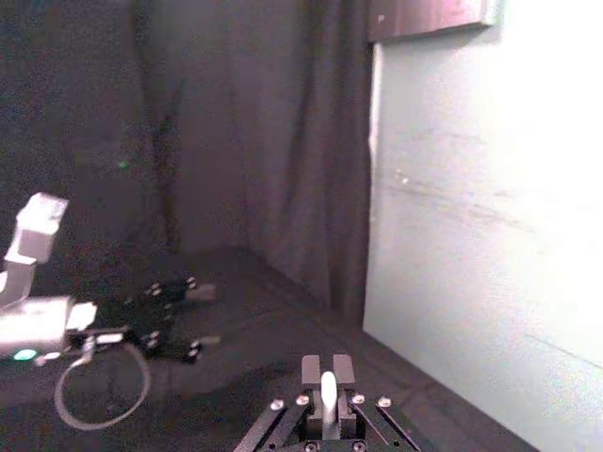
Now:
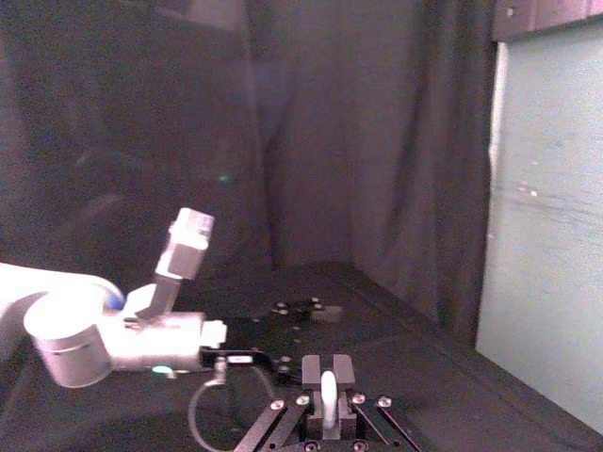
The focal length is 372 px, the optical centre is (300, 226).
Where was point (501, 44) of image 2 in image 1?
[377, 45]
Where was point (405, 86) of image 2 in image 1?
[293, 78]
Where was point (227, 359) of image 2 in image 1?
[96, 339]
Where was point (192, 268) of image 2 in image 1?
[45, 253]
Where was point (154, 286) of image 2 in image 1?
[6, 273]
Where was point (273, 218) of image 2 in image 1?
[168, 205]
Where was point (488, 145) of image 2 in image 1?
[368, 136]
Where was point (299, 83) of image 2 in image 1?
[188, 70]
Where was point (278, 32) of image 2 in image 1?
[163, 17]
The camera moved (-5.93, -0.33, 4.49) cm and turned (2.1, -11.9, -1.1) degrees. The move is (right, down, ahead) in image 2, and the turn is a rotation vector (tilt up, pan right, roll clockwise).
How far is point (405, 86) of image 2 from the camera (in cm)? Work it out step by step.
In image 1: (293, 78)
Lens distortion: small
Without the rotation = (293, 78) rotated by (-2.1, 11.9, 1.1) degrees = (373, 92)
Shift in x = 373 - 405 = -32 px
Pixels from centre = 373 - 300 = 73 px
Depth = (focal length * move right - pixels from centre * move ahead) / shift = (372 * (-5.93) - 73 * 4.49) / (-32) = (-2205.96 - 327.77) / (-32) = -2533.73 / (-32) = 79.2 cm
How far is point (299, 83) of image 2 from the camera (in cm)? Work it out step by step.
In image 1: (188, 70)
Lens distortion: small
Without the rotation = (188, 70) rotated by (-2.1, 11.9, 1.1) degrees = (272, 90)
Shift in x = 272 - 299 = -27 px
Pixels from centre = 272 - 300 = -28 px
Depth = (focal length * move right - pixels from centre * move ahead) / shift = (372 * (-5.93) - (-28) * 4.49) / (-27) = (-2205.96 - (-125.72)) / (-27) = -2080.24 / (-27) = 77.0 cm
